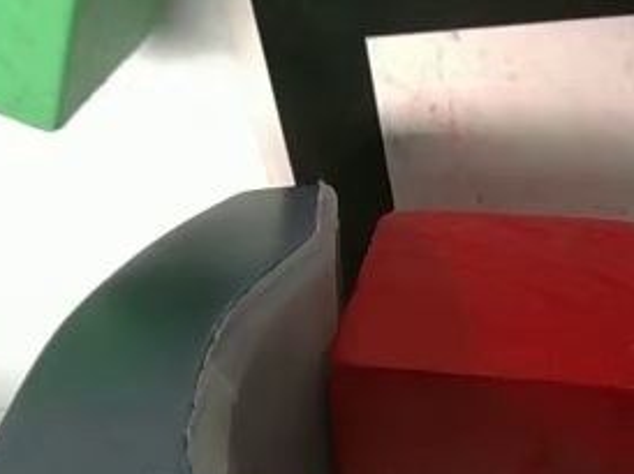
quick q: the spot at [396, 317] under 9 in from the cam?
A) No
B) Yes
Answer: B)
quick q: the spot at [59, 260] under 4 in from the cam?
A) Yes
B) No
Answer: B)
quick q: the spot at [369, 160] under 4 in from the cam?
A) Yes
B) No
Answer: B)
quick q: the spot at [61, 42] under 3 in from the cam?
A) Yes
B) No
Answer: B)
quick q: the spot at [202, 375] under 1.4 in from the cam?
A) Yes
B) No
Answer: B)
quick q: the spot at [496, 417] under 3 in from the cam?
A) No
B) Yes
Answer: A)
